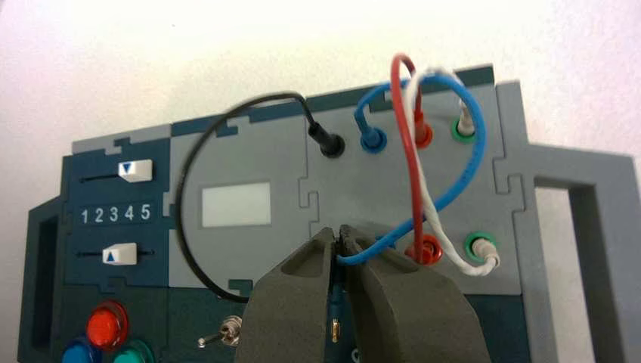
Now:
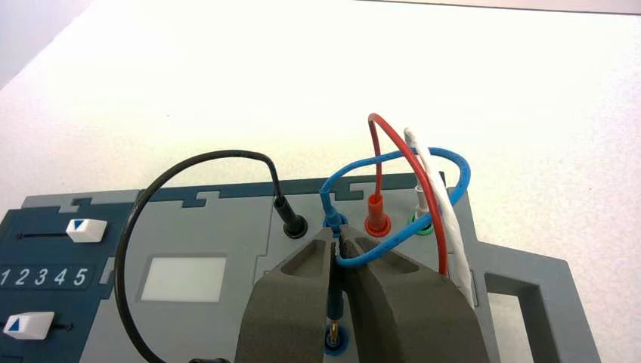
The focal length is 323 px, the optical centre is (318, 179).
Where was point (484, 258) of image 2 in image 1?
[535, 161]
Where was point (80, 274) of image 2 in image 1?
[144, 210]
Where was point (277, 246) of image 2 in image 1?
[317, 167]
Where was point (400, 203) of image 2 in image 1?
[442, 110]
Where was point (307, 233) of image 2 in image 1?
[345, 151]
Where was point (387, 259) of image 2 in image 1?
on the gripper
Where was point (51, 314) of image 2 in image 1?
[134, 245]
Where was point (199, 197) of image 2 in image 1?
[229, 124]
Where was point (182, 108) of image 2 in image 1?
[186, 14]
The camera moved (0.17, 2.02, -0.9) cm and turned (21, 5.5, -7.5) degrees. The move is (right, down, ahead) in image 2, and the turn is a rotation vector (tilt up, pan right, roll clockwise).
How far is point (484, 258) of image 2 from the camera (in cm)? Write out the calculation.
Match in image 1: (535, 161)
Lens distortion: small
Corrected for the turn = (535, 161) rotated by (-21, -5.5, 7.5) degrees = (497, 307)
Disparity in y = 307 - 258 = 49 px
Pixels from centre = 307 - 179 = 128 px
Depth = (focal length * move down - pixels from centre * move ahead) / disparity = (323 * 2.02 - 128 * (-0.9)) / 49 = (652.46 - (-115.2)) / 49 = 767.66 / 49 = 15.7 cm
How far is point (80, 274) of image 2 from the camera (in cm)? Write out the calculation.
Match in image 1: (144, 210)
Lens distortion: small
Corrected for the turn = (144, 210) rotated by (-21, -5.5, 7.5) degrees = (69, 315)
Disparity in y = 315 - 274 = 41 px
Pixels from centre = 315 - 179 = 136 px
Depth = (focal length * move down - pixels from centre * move ahead) / disparity = (323 * 2.02 - 136 * (-0.9)) / 41 = (652.46 - (-122.4)) / 41 = 774.86 / 41 = 18.9 cm
